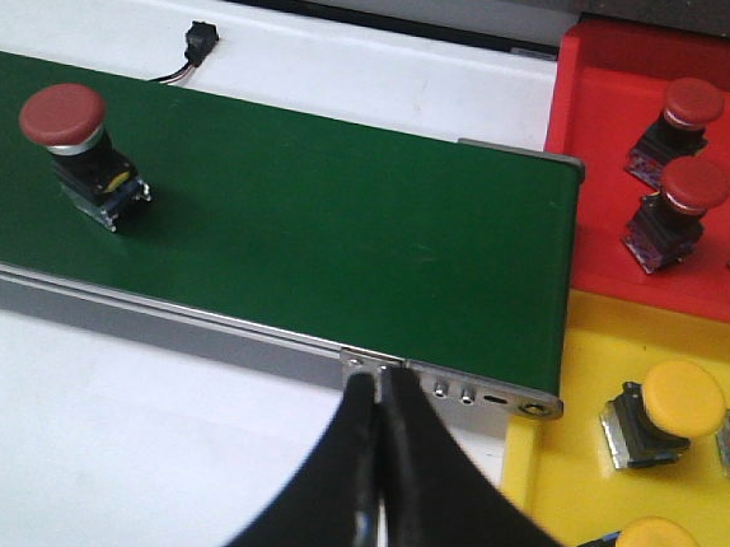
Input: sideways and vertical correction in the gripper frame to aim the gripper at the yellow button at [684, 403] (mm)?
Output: Move 138 mm to the right and 99 mm down.
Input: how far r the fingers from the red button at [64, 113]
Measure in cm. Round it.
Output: About 26 cm from the red button at [64, 113].
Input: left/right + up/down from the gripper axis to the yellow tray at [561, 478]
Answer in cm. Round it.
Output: The alignment correction needed for the yellow tray at [561, 478] in the gripper frame is 10 cm to the right and 17 cm down.
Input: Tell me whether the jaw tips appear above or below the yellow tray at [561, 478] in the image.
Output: In the image, the jaw tips are above the yellow tray at [561, 478].
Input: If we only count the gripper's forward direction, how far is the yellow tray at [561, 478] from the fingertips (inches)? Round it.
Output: Around 7 in forward.
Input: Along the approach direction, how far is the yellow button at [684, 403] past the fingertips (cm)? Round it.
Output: Estimated 15 cm.
